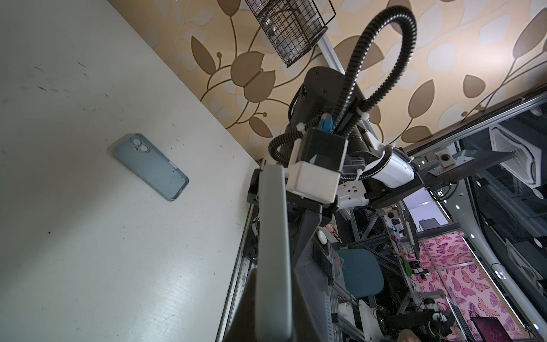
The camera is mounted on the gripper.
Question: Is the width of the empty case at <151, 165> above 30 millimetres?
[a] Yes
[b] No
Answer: a

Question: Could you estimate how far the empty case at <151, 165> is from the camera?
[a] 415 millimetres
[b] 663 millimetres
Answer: a

